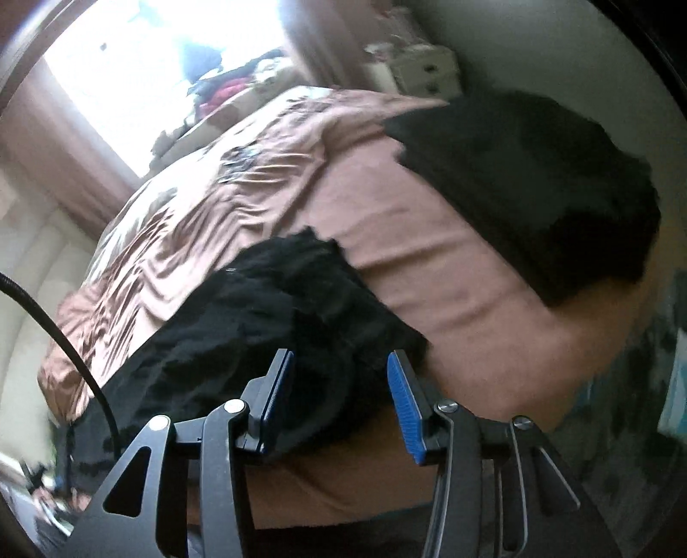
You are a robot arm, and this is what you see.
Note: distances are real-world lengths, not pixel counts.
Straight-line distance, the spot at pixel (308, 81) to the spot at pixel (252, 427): 70.8 in.
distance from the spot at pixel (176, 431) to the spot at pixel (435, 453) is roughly 3.1 in
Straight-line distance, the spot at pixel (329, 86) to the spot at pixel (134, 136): 54.1 in.
